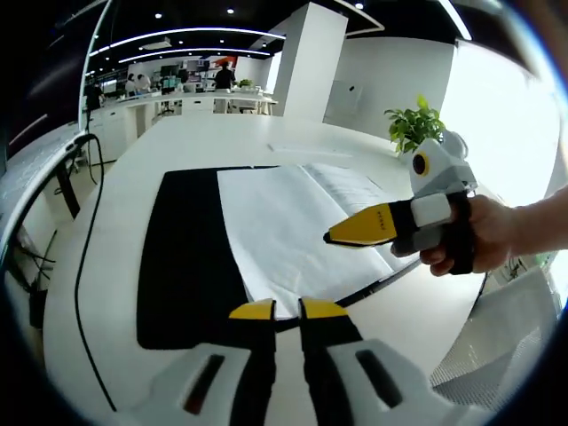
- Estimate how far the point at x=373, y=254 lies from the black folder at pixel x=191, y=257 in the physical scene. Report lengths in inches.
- 9.0 inches
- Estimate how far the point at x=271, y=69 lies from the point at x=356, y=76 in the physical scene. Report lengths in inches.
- 158.5 inches
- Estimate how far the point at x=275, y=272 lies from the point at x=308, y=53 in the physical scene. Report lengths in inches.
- 119.6 inches
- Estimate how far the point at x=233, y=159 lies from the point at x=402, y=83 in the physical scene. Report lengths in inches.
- 118.1 inches
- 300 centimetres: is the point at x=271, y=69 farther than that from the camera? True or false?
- true
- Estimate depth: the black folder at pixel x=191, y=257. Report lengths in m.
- 0.186 metres
